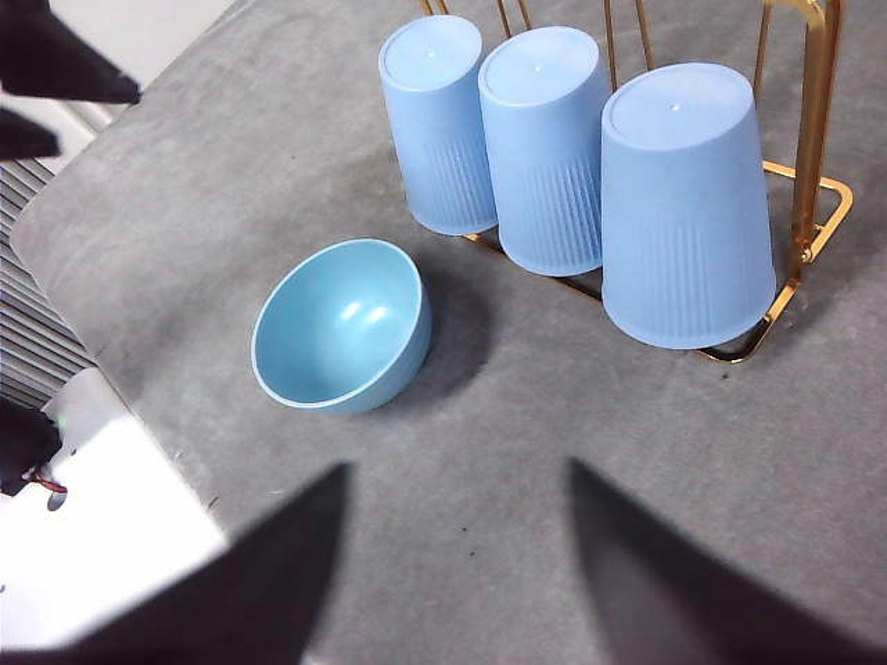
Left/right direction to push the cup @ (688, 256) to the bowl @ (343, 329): left.
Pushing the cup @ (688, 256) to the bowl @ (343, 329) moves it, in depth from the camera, farther
